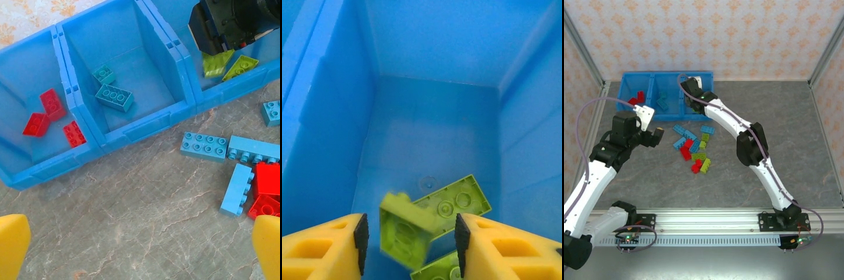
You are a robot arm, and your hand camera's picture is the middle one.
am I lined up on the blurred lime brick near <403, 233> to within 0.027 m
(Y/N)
N
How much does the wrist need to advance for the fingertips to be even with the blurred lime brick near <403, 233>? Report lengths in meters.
Roughly 0.036 m.
